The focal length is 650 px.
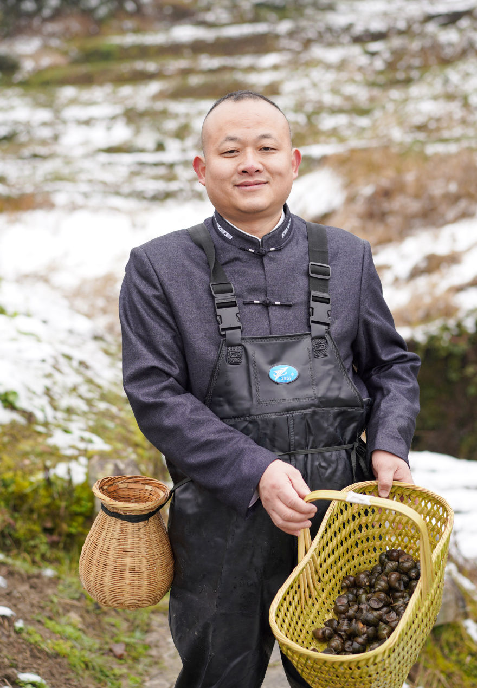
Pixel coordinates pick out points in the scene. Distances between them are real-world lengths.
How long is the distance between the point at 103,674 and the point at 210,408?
4.94 ft

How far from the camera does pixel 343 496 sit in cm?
149

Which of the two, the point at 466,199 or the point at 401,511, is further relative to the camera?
the point at 466,199

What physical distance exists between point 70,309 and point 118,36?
18.1 metres

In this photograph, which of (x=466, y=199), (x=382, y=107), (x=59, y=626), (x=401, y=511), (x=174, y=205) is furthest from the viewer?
(x=382, y=107)

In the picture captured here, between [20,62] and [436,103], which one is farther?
[20,62]

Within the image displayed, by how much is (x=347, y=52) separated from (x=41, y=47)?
947 cm

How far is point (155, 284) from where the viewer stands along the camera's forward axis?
1.73 m

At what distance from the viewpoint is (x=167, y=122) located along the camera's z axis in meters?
15.1

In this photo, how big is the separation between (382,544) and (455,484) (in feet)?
10.7

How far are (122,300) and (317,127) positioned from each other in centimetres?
1303

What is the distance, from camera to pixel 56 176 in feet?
43.5

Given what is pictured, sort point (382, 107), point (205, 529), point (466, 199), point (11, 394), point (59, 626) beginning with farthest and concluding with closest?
1. point (382, 107)
2. point (466, 199)
3. point (11, 394)
4. point (59, 626)
5. point (205, 529)

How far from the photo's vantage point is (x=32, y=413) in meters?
3.53

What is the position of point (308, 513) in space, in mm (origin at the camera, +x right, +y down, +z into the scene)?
(162, 394, 1489)

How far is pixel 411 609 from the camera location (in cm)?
137

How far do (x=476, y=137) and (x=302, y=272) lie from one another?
9.67 m

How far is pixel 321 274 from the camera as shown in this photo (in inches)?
70.2

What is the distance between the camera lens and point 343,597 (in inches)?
64.8

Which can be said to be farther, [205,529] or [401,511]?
[205,529]

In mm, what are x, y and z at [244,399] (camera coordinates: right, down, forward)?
(15, 142, 1646)

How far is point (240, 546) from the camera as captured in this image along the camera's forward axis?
1.68 m

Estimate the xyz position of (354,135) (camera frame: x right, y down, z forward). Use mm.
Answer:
(2365, -4240, 13206)
